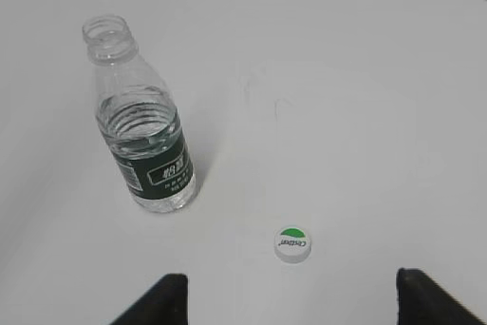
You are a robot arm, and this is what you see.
forward gripper travel left to the cap at pixel <292, 243> = 9.7 inches.
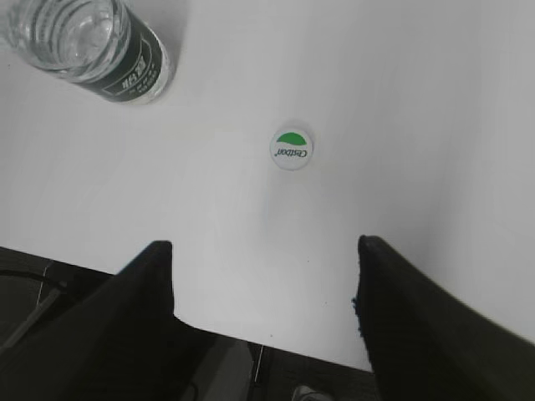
forward gripper travel left to the green half-circle = 7.2 inches.
